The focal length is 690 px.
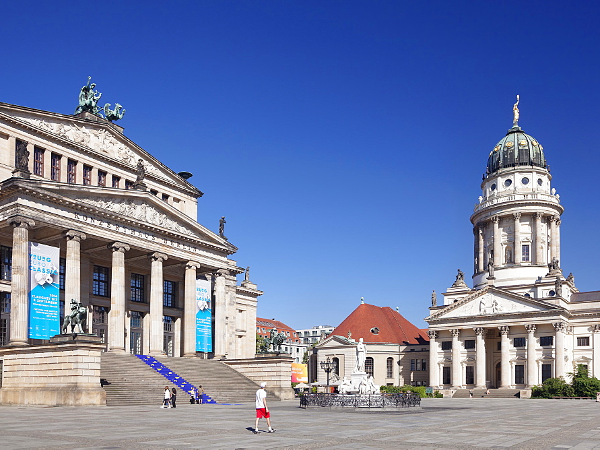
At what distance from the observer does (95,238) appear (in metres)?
52.4

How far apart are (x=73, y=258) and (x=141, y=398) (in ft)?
38.8

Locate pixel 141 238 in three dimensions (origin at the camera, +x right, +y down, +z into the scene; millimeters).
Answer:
(-13048, 1139, 56727)

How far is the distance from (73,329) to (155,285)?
48.6ft

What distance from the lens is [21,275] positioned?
152 ft

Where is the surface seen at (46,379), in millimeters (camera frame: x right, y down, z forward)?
(-15583, 9513, 42413)

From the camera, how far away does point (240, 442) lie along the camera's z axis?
2055 centimetres

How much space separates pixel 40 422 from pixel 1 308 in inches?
963

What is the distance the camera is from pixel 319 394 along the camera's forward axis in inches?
1658

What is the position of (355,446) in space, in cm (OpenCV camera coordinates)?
(158, 635, 1962)

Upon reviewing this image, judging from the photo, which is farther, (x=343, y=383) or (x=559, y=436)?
(x=343, y=383)

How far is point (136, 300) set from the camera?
62939 millimetres

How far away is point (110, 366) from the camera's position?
158 ft

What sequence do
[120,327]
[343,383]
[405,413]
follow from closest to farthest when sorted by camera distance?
1. [405,413]
2. [343,383]
3. [120,327]

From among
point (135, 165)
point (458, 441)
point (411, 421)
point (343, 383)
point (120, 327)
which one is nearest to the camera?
point (458, 441)

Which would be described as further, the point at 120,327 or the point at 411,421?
the point at 120,327

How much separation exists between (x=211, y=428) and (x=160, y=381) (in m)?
24.6

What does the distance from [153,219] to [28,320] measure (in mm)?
14922

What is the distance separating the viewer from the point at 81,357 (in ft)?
137

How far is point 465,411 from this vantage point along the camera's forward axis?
4325 centimetres

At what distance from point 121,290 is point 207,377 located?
381 inches

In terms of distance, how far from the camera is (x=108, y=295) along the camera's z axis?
59.8m
